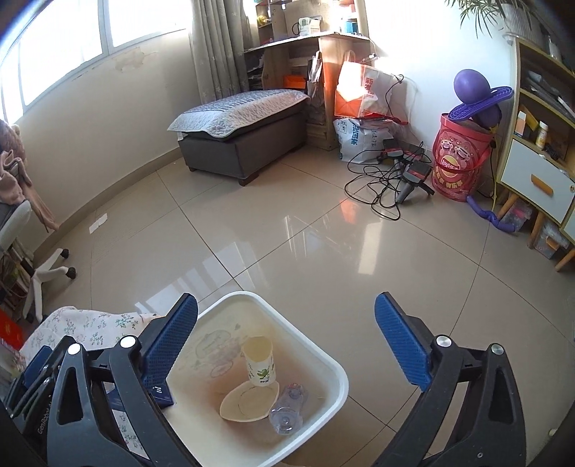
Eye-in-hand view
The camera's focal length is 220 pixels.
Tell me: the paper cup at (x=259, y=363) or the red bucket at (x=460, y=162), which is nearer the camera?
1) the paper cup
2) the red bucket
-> 1)
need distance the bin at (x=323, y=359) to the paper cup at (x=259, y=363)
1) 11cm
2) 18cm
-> 2)
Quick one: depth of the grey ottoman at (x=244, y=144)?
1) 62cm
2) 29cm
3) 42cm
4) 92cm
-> 4)
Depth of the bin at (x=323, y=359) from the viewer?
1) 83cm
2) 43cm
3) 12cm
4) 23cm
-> 4)
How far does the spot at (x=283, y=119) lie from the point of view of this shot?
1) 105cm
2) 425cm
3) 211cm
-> 1)
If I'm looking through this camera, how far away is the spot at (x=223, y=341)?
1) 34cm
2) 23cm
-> 1)
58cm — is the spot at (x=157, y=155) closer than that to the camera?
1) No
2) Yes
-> 1)
